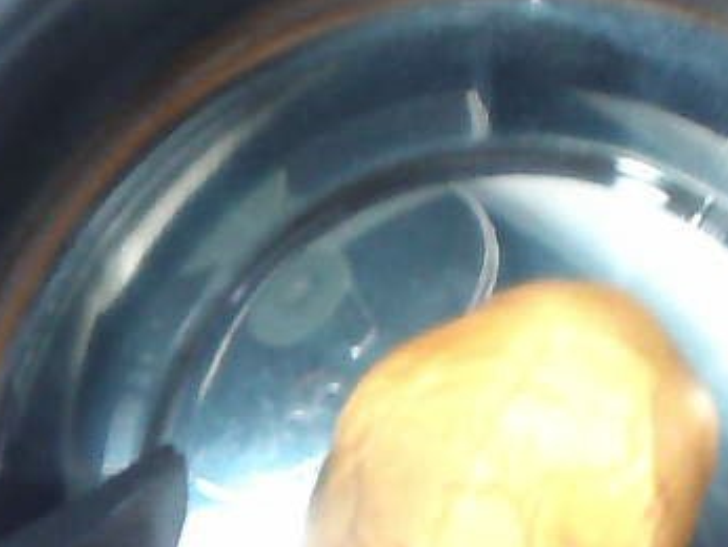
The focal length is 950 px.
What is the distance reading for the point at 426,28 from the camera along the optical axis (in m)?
0.157

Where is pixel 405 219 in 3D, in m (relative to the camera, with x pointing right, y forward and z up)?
(0.008, 0.177, 0.010)

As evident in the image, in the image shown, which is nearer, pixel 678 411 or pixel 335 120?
pixel 678 411

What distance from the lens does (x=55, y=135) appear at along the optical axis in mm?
154

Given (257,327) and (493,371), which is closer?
(493,371)

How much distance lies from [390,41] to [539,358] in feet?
0.233

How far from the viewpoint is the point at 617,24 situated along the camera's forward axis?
148 millimetres

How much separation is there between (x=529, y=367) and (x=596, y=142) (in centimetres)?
7.0

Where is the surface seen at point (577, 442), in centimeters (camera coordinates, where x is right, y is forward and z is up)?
(2.4, 10.5, -1.9)

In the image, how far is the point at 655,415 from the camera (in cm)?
10.8

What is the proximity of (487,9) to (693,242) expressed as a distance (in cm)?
5.6

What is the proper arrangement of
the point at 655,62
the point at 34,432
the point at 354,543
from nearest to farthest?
the point at 354,543, the point at 655,62, the point at 34,432

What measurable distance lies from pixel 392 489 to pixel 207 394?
3.09 inches

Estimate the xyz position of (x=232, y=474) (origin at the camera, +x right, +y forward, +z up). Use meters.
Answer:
(-0.023, 0.176, -0.036)

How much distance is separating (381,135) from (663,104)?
5.0cm

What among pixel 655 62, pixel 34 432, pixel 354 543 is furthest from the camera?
pixel 34 432

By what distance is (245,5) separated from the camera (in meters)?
0.150

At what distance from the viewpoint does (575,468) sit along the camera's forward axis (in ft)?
0.344

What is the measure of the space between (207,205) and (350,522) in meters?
0.081

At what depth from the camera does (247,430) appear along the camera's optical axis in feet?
0.581

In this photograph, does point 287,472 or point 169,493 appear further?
point 287,472

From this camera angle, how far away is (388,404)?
0.113 meters

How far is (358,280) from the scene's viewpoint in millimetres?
178
